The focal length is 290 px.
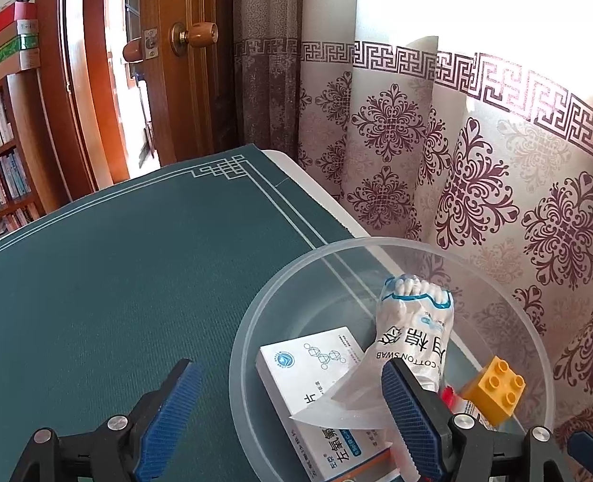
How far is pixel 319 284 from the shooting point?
218mm

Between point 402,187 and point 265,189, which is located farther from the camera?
point 402,187

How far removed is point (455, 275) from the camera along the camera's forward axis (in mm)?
223

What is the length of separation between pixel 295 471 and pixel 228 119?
0.89m

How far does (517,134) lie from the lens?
0.20m

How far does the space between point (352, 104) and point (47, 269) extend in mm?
513

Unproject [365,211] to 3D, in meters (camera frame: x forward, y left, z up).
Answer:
(0.574, -0.137, 0.061)

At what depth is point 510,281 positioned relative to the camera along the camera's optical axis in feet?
0.95

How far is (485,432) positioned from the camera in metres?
0.06

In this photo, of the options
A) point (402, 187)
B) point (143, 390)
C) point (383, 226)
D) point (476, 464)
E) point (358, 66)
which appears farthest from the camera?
point (383, 226)

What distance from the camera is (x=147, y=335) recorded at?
198 mm

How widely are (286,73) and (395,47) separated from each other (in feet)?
1.17

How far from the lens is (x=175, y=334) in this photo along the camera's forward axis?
202 millimetres

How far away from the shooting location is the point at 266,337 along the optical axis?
0.577ft

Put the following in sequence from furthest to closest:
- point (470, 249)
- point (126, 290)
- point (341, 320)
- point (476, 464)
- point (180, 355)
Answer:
point (470, 249) > point (126, 290) > point (341, 320) > point (180, 355) > point (476, 464)

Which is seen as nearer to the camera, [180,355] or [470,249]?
[180,355]

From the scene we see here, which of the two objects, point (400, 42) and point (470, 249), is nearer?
point (470, 249)

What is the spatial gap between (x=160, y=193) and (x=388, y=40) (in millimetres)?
413

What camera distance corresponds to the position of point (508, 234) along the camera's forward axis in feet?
0.82

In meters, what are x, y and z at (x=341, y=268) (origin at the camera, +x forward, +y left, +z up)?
(0.227, -0.035, -0.021)

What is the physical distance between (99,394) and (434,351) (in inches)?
8.83

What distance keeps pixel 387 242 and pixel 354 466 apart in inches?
6.88

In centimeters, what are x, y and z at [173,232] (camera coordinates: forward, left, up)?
(29.6, 13.2, 1.2)
